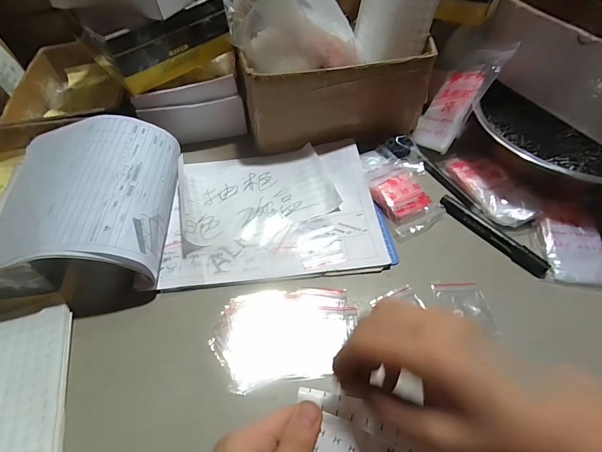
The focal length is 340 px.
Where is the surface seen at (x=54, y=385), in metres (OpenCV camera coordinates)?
(-0.228, 0.147, 0.293)

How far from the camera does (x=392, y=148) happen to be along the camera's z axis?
19.57 inches

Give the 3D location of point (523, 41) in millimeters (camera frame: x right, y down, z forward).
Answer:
(275, -229, 446)

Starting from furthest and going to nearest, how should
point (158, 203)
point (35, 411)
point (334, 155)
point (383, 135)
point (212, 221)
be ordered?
1. point (383, 135)
2. point (334, 155)
3. point (212, 221)
4. point (158, 203)
5. point (35, 411)

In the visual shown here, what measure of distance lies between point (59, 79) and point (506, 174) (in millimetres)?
794

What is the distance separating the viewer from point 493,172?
0.45m

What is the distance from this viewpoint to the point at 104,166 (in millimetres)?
383

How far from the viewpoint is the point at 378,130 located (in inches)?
21.45

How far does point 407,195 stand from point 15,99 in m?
0.61

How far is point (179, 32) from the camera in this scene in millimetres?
465

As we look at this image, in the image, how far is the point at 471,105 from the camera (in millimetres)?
466

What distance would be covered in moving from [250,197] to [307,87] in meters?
0.16

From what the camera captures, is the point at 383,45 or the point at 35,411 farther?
the point at 383,45

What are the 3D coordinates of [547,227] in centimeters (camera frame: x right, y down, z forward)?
(28.2, 0.2, 40.5)

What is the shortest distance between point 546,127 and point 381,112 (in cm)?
26.1

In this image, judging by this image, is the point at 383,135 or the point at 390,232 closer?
the point at 390,232

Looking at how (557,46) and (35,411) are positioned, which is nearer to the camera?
(35,411)

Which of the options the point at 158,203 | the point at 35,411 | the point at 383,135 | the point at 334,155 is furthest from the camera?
the point at 383,135

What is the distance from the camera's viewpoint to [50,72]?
626 mm

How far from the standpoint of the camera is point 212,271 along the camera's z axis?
1.251 feet

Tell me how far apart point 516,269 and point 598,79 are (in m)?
0.22

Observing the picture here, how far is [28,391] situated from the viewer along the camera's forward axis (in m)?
0.29

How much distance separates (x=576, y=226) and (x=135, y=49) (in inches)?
22.64
